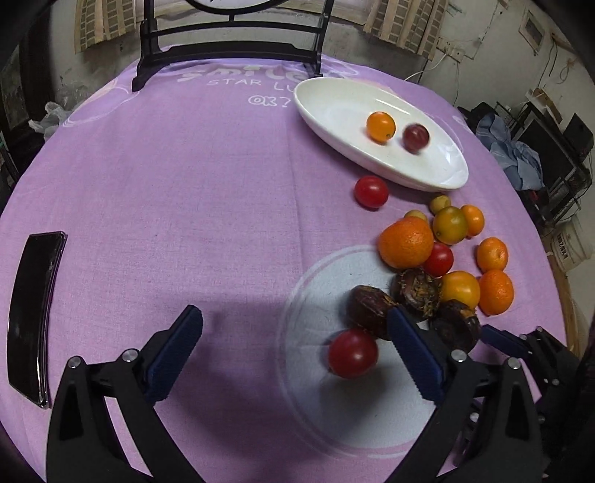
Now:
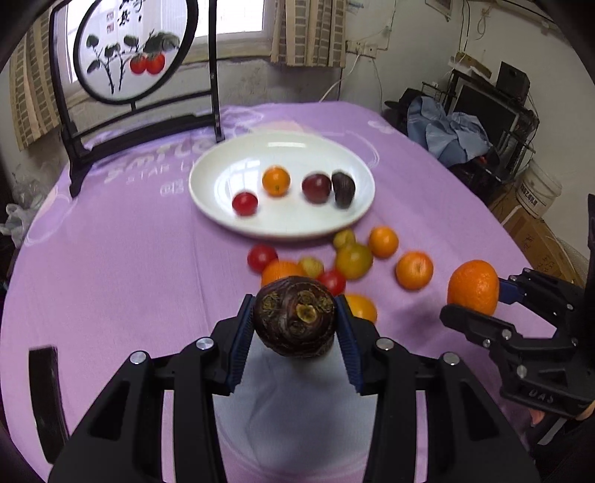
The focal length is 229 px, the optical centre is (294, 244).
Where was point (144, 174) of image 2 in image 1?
[230, 81]
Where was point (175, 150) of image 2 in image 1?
[266, 72]
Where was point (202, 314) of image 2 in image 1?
[295, 229]
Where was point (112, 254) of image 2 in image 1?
[180, 142]
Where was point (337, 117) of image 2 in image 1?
[427, 100]
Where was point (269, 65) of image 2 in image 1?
[359, 34]
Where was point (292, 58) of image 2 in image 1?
[387, 34]
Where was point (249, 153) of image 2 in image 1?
[349, 97]
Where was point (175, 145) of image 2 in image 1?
[266, 68]
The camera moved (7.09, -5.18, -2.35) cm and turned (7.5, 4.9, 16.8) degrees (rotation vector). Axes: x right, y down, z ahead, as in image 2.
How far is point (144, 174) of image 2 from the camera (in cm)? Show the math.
Same point in image 1: (230, 81)
Lens distortion: too large to triangulate
Estimated depth: about 32.3 cm
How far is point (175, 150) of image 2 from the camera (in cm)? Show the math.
Same point in image 1: (266, 72)
Lens distortion: too large to triangulate
Estimated depth: about 37.8 cm
